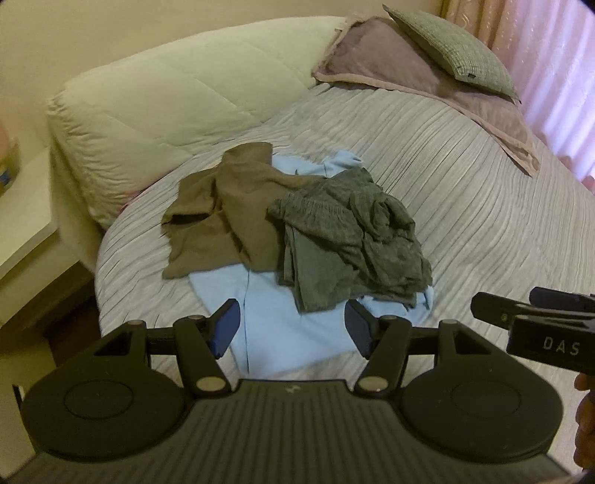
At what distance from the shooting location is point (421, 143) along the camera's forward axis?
55.8 centimetres

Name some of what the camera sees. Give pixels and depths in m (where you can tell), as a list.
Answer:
- grey-green cushion [453, 48]: 0.577 m
- cream quilted headboard [167, 96]: 0.550 m
- mauve pillow [409, 63]: 0.659 m
- light blue garment [282, 313]: 0.425 m
- pale nightstand [25, 223]
- ribbed grey cover [465, 207]: 0.487 m

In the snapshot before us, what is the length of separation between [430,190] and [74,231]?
0.954 metres

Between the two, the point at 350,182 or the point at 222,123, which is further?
the point at 222,123

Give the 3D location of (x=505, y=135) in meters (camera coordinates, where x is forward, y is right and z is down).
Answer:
(0.639, 0.659, -0.302)

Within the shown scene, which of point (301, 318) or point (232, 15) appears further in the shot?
point (232, 15)

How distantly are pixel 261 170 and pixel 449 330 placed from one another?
44.9cm

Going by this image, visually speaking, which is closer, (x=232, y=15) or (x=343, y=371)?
(x=343, y=371)

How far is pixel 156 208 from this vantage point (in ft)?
1.898

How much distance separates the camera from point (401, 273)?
1.280 ft

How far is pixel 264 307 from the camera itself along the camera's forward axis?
0.431 metres

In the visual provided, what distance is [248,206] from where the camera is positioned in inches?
17.89

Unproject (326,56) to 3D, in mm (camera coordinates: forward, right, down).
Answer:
(766, 98, -574)

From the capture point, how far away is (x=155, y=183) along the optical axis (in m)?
0.630

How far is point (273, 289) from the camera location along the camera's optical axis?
17.68 inches

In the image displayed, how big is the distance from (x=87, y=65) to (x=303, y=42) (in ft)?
2.307

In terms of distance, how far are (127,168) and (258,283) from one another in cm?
44.2

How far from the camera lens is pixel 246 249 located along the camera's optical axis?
1.477 ft
